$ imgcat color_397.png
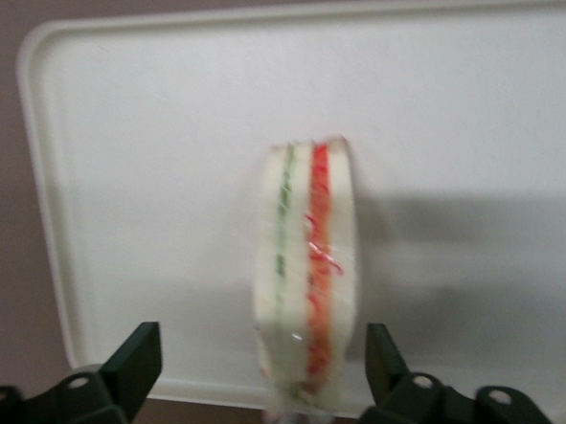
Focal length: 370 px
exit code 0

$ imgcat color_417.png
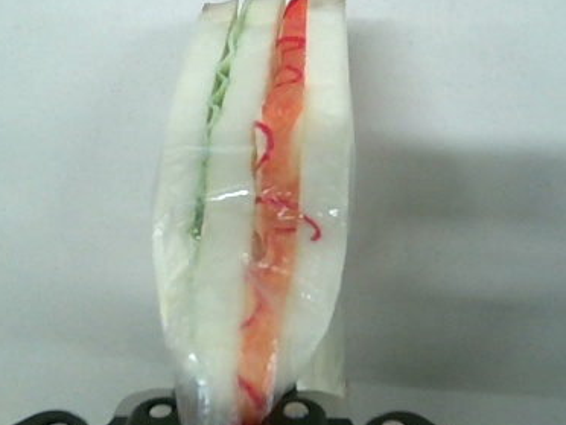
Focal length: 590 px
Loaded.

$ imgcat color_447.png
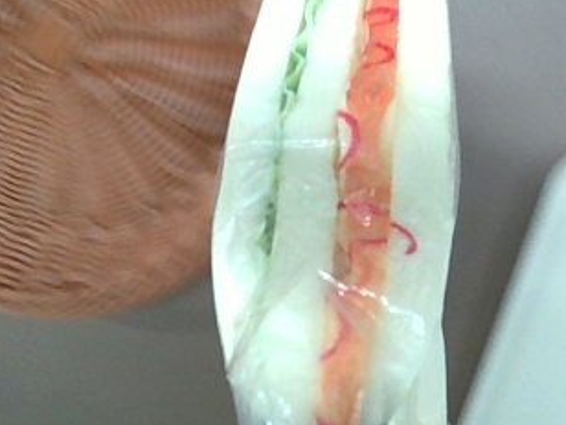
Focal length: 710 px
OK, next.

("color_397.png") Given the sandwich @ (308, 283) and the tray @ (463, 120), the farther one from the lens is the tray.
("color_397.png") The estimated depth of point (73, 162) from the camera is 26.3 cm.
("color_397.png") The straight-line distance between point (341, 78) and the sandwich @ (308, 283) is 12.4 cm.
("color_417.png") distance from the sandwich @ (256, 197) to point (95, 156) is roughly 13.7 cm
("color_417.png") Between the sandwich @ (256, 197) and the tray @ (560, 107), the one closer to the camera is the sandwich.
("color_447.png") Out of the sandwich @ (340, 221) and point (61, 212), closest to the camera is the sandwich @ (340, 221).
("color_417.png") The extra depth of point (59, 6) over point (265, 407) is 11.2 cm.
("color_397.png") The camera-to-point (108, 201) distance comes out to 26.5 cm.
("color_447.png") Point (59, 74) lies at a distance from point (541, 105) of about 27.3 cm.
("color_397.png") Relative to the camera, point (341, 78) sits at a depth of 22.0 cm.
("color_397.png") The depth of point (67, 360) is 30.5 cm.
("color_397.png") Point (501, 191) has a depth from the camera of 21.8 cm.
